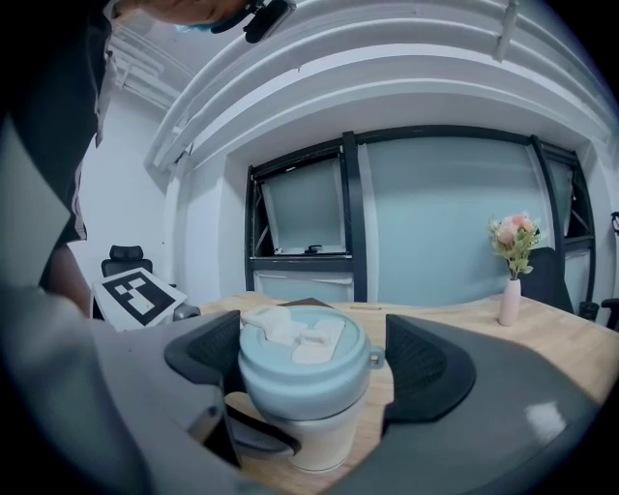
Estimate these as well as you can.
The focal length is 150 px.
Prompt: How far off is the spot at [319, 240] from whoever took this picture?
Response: approx. 127.2 cm

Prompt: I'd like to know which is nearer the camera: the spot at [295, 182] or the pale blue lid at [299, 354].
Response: the pale blue lid at [299, 354]

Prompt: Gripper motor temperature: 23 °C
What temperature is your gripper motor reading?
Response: My gripper motor is reading 23 °C.

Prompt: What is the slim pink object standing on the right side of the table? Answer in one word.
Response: Vase

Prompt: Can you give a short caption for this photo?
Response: A robot gripper reaches around a lidded travel cup on a wooden table in a white-walled room.

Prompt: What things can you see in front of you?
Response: I can see a lidded cup, a wooden table, a vase of flowers, office chairs, a black-and-white marker board, windows and part of a person.

